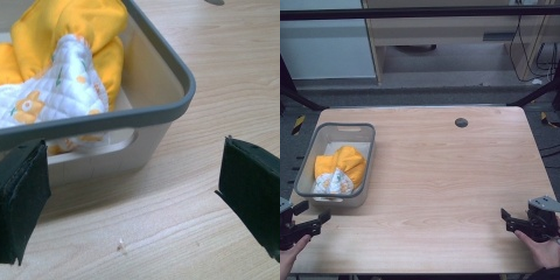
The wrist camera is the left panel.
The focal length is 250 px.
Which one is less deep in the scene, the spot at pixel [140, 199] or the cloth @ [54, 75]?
the cloth @ [54, 75]
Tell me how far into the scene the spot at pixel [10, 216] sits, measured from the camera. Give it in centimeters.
6.3 centimeters
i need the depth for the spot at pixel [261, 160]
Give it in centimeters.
8.5 centimeters
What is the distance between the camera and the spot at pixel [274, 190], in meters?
0.078 meters
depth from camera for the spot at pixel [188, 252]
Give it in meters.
0.203 meters
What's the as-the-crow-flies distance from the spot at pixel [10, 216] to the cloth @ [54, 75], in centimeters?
15.1 centimeters
